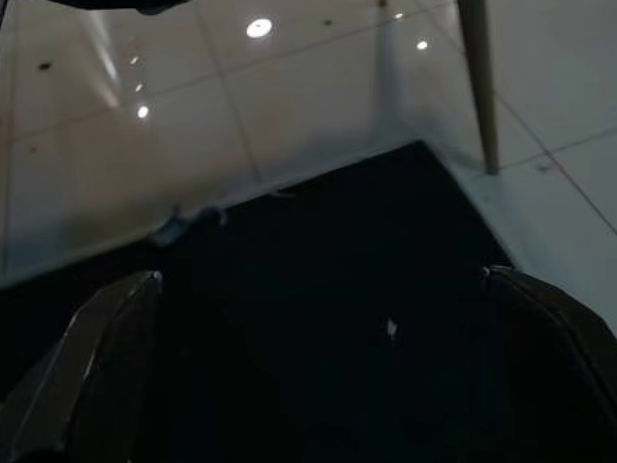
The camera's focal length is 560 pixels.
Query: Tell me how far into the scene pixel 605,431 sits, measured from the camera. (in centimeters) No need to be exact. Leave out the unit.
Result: 7
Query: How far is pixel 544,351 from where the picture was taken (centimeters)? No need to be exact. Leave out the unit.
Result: 9
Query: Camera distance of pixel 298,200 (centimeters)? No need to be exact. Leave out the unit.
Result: 97
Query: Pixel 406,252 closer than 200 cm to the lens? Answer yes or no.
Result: Yes
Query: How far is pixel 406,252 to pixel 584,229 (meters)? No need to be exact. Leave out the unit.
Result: 0.27
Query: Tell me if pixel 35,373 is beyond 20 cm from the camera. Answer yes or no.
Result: No
